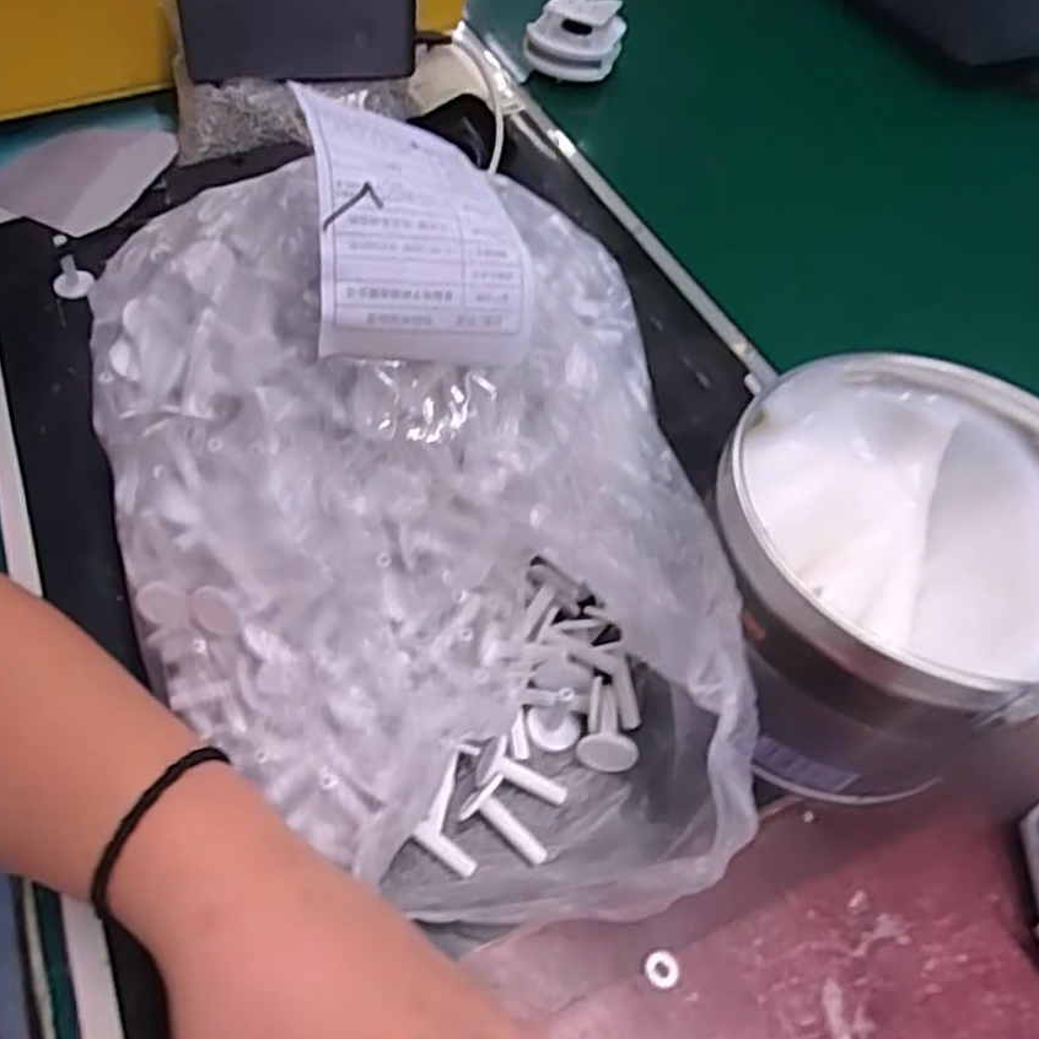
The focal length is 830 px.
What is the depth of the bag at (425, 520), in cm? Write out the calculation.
Endpoints: (478, 173), (472, 930)
Actual size ≈ 26.3 cm
Size in pixels = √((478 − 472)² + (930 − 173)²) = 757 px
Distance = focal length × actual size ÷ size in pixels = 830 × 26.3 ÷ 757 = 28.8 cm
